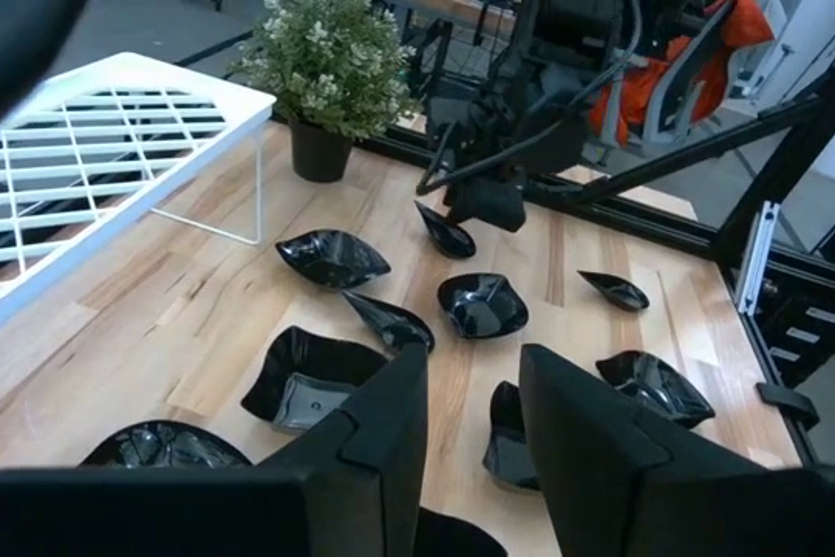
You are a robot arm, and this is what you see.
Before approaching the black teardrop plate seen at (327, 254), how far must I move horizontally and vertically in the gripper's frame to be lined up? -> Left: 4.4 in, down: 3.3 in.
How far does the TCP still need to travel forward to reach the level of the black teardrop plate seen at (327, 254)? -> 14.6 in.
